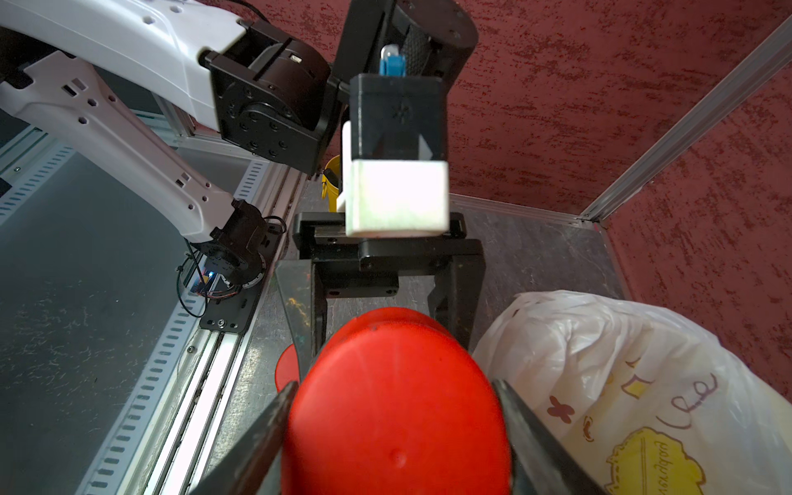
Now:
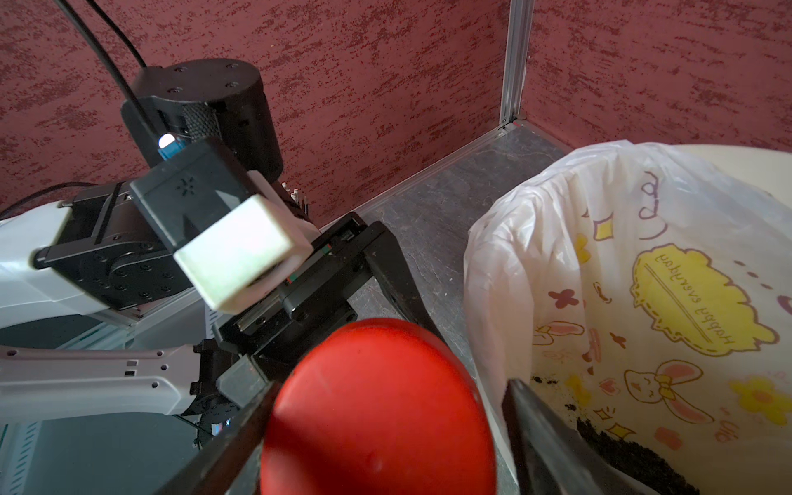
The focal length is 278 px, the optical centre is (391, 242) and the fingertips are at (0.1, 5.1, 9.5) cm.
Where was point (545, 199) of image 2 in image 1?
[614, 329]
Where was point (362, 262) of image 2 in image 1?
[442, 263]
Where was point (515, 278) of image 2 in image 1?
[550, 371]
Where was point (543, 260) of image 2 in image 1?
[573, 372]
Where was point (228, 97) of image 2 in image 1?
[447, 45]
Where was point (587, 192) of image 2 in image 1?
[649, 349]
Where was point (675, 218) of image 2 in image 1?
[704, 428]
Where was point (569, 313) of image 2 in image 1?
[552, 422]
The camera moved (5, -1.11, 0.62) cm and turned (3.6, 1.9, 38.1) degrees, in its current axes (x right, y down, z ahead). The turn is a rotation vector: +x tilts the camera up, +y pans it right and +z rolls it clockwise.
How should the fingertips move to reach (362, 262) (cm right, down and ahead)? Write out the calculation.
Match in image 1: (442, 263)
Lens distortion: small
Corrected for the turn = (442, 263) rotated by (-3.6, -1.9, -38.1) degrees = (441, 246)
Disparity in x = 441 - 362 = 79 px
Pixels from centre = 441 - 391 = 50 px
Depth = (focal length · move right - pixels from centre · move ahead) / disparity = (278 · 5 - 50 · 0.62) / 79 = (1390 - 31) / 79 = 1359 / 79 = 17.2 cm
Right of the camera = (x - centre x) · depth / focal length = (362 - 391) · 17.2 / 278 = -1.8 cm
Down from the camera = (y - centre y) · depth / focal length = (262 - 242) · 17.2 / 278 = 1.2 cm
Offset = (right, down, depth) - fingertips = (-1.8, 1.2, 17.2) - (0.1, 5.1, 9.5) = (-1.9, -3.9, 7.7) cm
Between the fingers? no
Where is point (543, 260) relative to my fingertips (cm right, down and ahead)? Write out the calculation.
Match in image 1: (573, 372)
Lens distortion: small, but non-square pixels can throw off triangulation
Estimated depth ≈ 20.9 cm
Right of the camera = (x - centre x) · depth / focal length = (543 - 391) · 20.9 / 278 = 11.4 cm
Down from the camera = (y - centre y) · depth / focal length = (260 - 242) · 20.9 / 278 = 1.4 cm
Offset = (right, down, depth) - fingertips = (11.4, 1.4, 20.9) - (0.1, 5.1, 9.5) = (11.3, -3.7, 11.4) cm
Between the fingers? no
